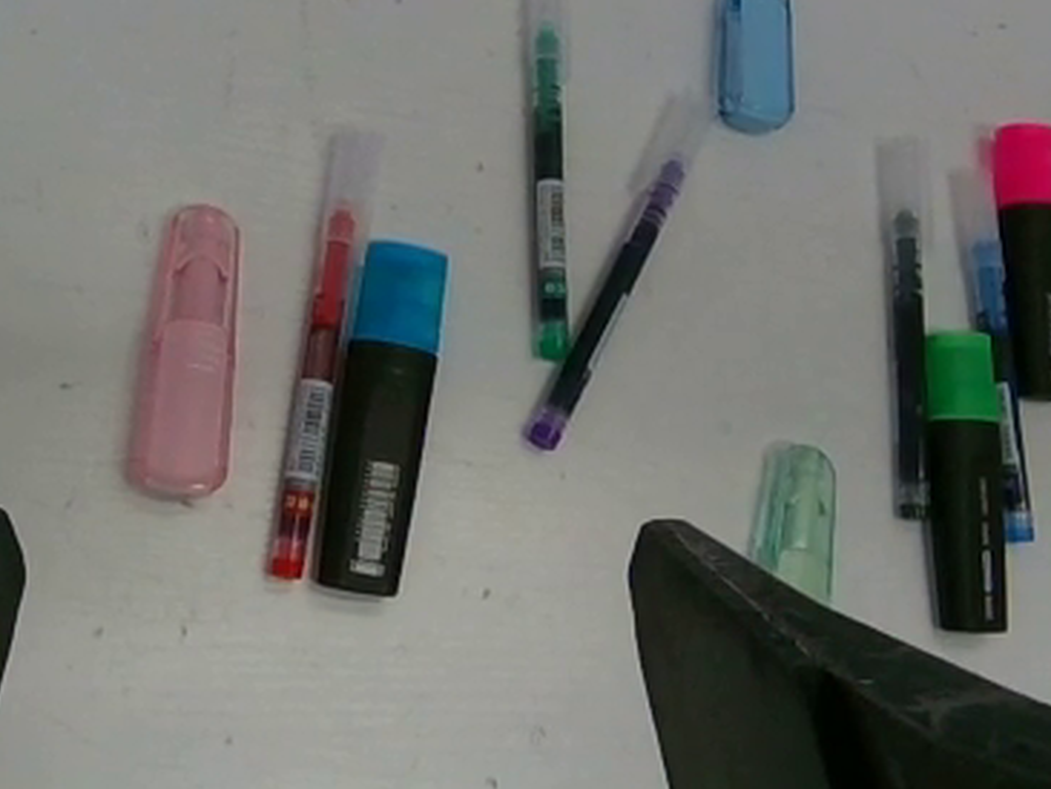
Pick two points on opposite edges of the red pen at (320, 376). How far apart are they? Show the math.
Actual size ≈ 14.3 cm
Opposite edges: (289, 581), (358, 133)
Size in pixels = √((358 - 289)² + (581 - 133)²) = 453 px
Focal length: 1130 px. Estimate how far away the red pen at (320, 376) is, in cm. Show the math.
Distance = focal length × actual size / size in pixels = 1130 × 14.3 / 453 = 35.7 cm
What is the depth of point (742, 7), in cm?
39.9
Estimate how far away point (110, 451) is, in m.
0.318
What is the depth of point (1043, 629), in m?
0.399
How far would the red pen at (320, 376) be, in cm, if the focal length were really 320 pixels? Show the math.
Distance = focal length × actual size / size in pixels = 320 × 14.3 / 453 = 10.1 cm
